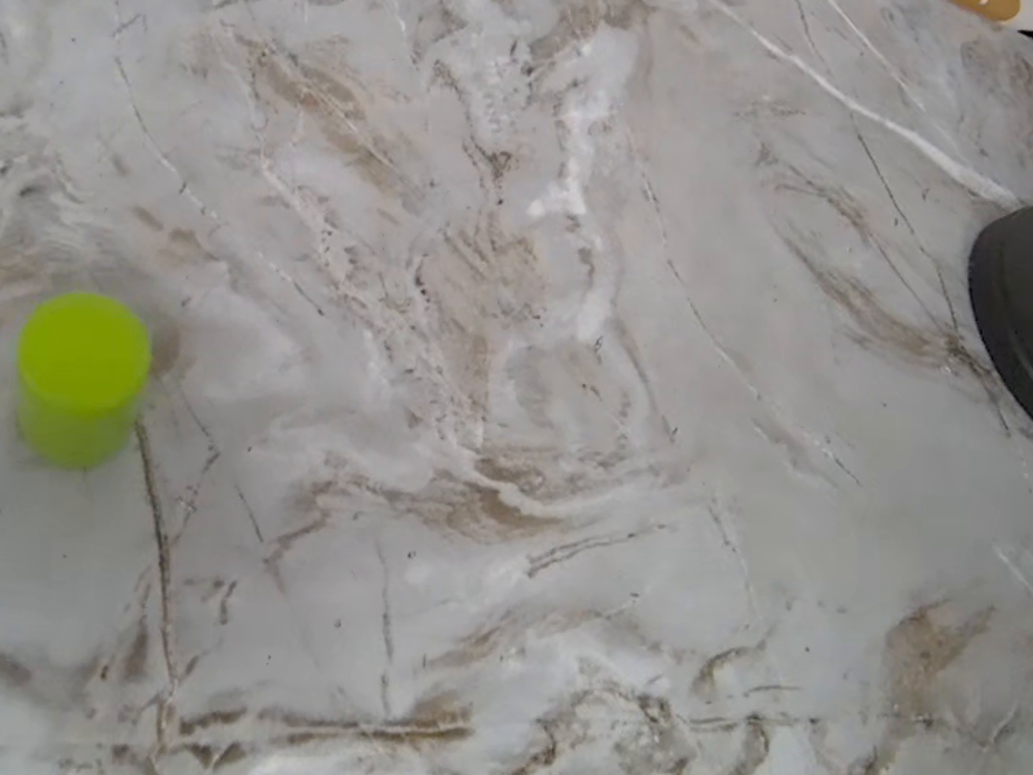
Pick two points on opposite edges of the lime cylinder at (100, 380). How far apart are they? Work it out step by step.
Physical span ≈ 2.8 cm
Endpoints: (18, 380), (146, 380)
Span in the image = 146 − 18 = 128 px
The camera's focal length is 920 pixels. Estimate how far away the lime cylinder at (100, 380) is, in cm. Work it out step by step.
Distance = focal length × physical span / span in the image = 920 × 2.8 / 128 = 20.1 cm
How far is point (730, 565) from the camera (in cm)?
30.2
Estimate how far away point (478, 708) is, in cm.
25.6
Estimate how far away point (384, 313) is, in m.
0.292
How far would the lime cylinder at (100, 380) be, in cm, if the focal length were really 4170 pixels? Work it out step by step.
Distance = focal length × physical span / span in the image = 4170 × 2.8 / 128 = 91.2 cm
